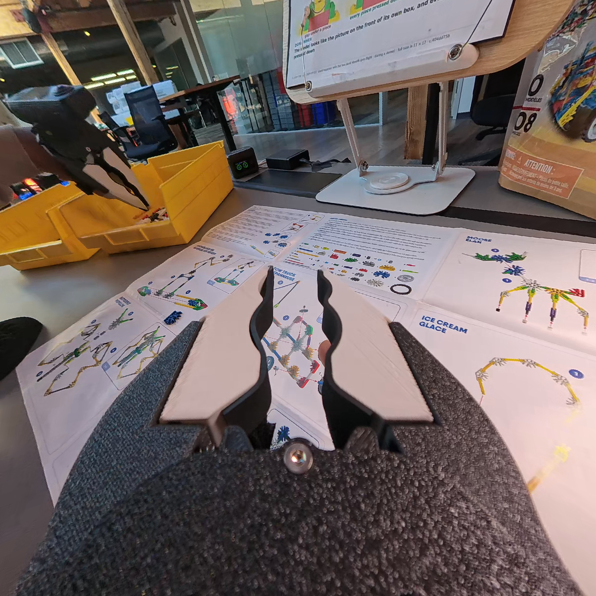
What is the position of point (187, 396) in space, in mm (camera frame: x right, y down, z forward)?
(-30, 27, 68)

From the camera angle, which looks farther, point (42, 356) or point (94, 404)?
point (42, 356)

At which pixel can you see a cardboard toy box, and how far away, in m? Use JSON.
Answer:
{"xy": [555, 128], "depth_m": 0.276}

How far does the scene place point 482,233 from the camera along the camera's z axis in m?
0.289

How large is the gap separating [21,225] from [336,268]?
711 millimetres

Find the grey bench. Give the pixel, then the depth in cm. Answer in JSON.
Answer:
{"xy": [58, 290], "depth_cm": 42.8}

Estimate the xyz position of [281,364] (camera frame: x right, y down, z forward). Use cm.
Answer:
(-1.5, 5.9, 22.1)

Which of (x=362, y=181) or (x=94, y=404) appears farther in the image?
(x=362, y=181)

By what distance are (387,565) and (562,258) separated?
1.041 feet

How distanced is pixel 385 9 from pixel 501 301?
0.344m

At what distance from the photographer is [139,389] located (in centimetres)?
7.0

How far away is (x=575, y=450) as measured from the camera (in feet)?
0.451

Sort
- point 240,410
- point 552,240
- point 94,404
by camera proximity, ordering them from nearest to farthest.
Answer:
point 240,410
point 94,404
point 552,240

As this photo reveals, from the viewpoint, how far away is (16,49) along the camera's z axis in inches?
191.38

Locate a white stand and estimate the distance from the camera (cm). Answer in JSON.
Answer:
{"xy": [393, 190], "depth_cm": 40.6}

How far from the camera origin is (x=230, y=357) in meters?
0.080

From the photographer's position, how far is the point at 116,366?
10.41 inches

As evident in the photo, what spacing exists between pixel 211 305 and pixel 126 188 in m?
0.305

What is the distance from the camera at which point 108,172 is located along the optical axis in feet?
1.392

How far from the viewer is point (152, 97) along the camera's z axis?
3037 millimetres

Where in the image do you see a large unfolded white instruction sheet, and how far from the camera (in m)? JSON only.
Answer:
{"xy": [483, 338], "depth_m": 0.196}
